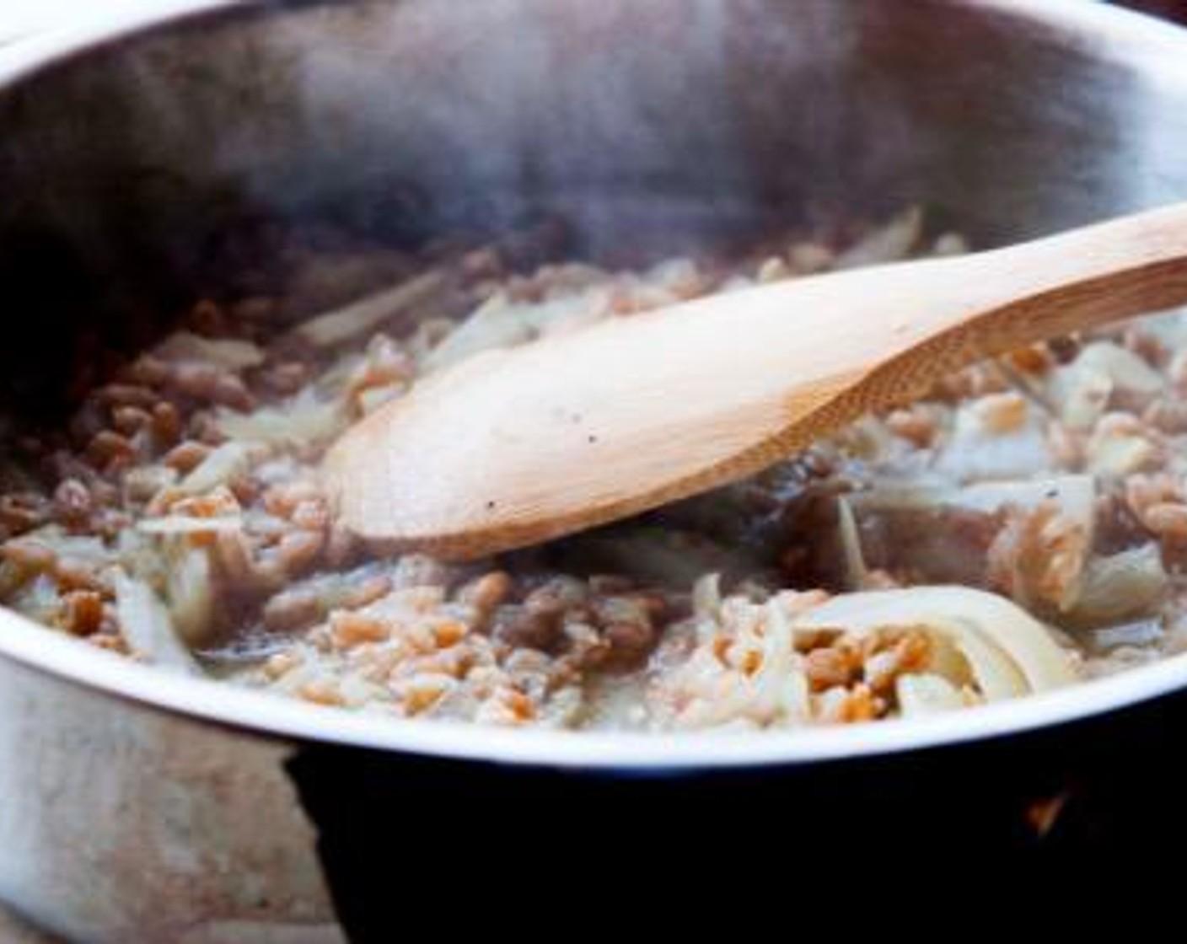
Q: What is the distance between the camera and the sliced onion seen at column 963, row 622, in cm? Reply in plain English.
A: It's roughly 46.8 centimeters from the lens.
